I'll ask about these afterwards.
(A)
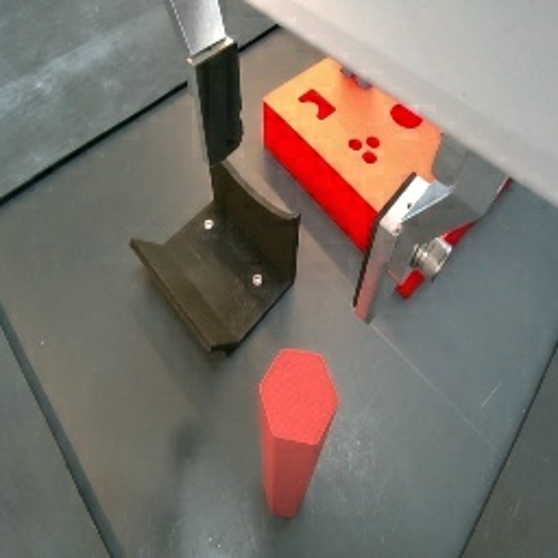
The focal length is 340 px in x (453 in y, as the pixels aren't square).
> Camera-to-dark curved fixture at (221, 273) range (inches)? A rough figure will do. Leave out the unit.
13
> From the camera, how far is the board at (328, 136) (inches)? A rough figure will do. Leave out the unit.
14
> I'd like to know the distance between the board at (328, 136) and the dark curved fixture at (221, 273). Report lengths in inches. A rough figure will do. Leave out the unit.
6
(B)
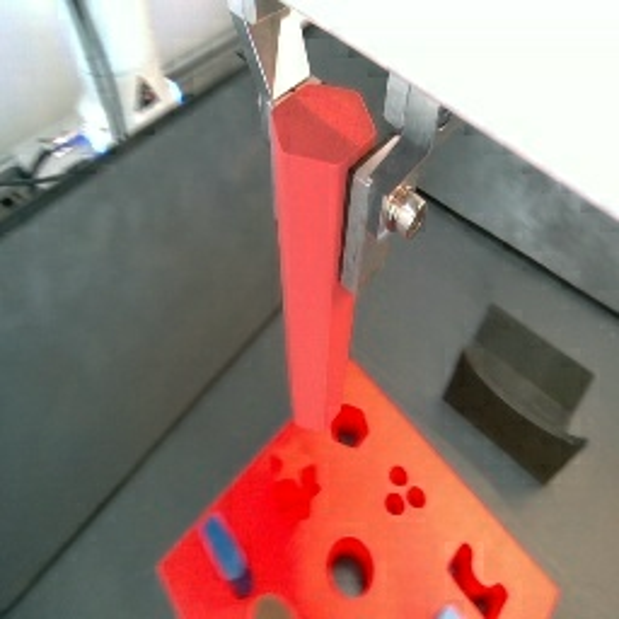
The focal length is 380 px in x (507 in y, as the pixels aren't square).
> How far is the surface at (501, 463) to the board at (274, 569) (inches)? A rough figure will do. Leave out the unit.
10
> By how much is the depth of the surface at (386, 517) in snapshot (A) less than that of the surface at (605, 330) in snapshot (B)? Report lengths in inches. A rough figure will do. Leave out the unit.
9
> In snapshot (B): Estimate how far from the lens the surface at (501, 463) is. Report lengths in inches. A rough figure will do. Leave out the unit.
16
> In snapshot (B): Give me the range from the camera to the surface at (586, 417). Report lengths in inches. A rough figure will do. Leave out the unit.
17
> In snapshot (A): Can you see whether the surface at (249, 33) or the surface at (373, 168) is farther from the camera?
surface at (249, 33)
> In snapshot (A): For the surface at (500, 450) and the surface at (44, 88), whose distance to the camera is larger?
surface at (44, 88)
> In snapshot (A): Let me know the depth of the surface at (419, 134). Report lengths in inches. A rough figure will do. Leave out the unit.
14
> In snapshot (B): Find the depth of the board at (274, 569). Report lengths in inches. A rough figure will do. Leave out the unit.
12
